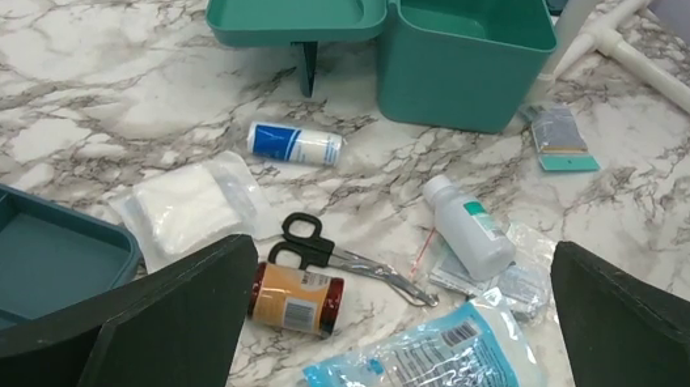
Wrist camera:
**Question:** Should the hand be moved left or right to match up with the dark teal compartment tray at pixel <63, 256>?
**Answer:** Left, that's it.

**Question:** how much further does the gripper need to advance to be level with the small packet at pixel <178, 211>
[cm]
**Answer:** 16.3 cm ahead.

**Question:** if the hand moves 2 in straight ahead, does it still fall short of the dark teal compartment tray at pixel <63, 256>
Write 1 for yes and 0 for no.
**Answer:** 1

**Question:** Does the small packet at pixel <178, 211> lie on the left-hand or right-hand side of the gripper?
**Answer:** The answer is left.

